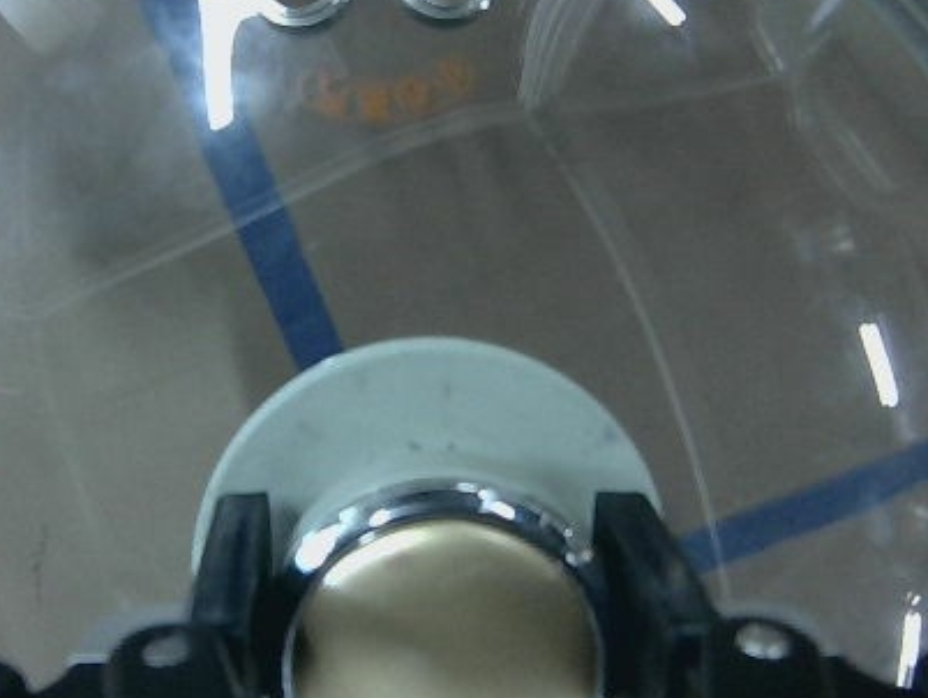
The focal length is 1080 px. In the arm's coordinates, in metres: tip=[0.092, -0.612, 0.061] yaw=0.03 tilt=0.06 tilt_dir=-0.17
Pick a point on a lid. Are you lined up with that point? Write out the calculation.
Lid: at (322, 68)
Going straight down, the gripper lands at: (436, 557)
Offset right in the image: about -0.015 m
Offset up in the image: about 0.070 m
Image right, in the arm's axes = (cos(yaw), sin(yaw)) = (cos(0.03), sin(0.03)) = (1.000, 0.030)
Image up, in the arm's axes = (-sin(yaw), cos(yaw)) = (-0.030, 1.000)
Move = offset right * image right + offset up * image up = -0.015 * (1.000, 0.030) + 0.070 * (-0.030, 1.000) = (-0.017, 0.070) m
Goal = tip + move = (0.092, -0.612) + (-0.017, 0.070) = (0.075, -0.542) m
Distance to move = sqrt((-0.017)^2 + 0.070^2) = 0.072 m
Lined up (within 0.02 m)? 0.072 >= 0.02, so no
